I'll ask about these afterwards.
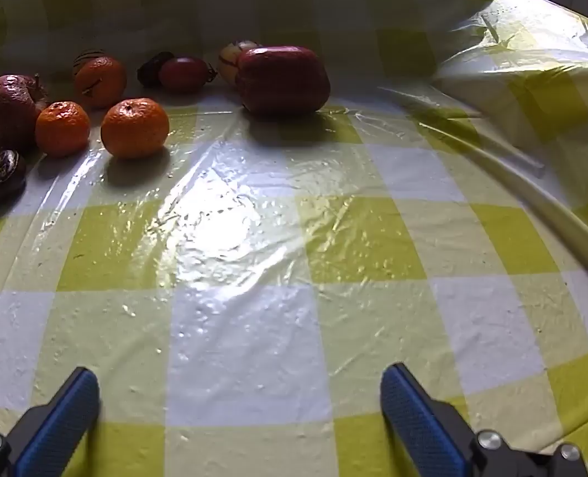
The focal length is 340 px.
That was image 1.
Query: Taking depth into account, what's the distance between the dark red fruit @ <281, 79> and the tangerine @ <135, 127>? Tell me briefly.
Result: My estimate is 10 cm.
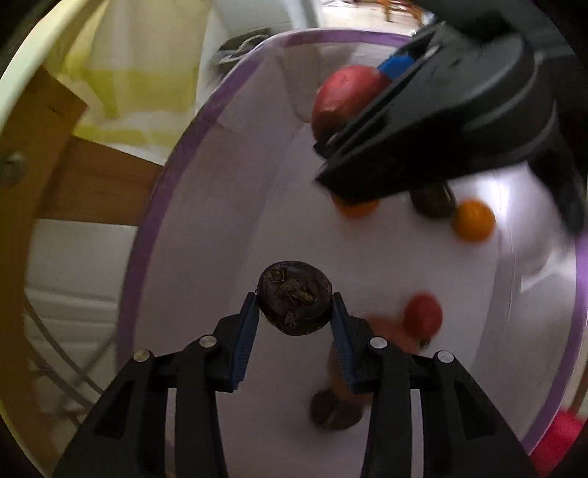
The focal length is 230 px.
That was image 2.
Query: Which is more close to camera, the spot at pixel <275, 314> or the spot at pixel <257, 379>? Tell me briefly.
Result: The spot at pixel <275, 314> is in front.
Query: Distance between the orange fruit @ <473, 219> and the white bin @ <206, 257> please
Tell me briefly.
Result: I'd say 21 cm.
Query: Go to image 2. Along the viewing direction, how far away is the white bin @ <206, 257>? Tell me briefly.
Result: I'd say 15 cm.
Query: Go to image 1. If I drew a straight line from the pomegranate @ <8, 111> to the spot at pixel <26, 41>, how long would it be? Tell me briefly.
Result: I get 18 cm.
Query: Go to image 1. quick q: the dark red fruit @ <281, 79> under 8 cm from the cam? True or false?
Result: false
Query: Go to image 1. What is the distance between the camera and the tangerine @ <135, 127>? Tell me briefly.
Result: The camera is 17 cm from the tangerine @ <135, 127>.
